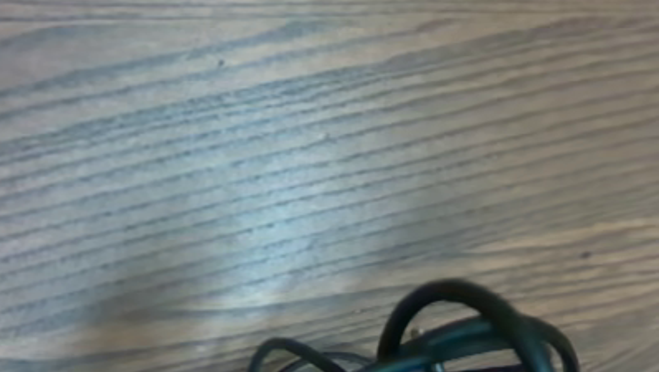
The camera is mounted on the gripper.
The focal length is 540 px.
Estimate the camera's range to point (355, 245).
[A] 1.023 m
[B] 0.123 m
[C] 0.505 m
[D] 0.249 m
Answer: [D] 0.249 m
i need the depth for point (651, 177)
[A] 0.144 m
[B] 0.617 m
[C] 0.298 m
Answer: [C] 0.298 m
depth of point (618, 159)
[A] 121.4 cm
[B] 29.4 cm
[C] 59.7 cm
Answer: [B] 29.4 cm
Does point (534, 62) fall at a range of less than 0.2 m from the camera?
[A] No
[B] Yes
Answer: [A] No
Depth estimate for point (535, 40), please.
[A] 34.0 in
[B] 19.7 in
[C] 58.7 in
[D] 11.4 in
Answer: [D] 11.4 in
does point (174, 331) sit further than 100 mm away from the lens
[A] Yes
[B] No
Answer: [A] Yes
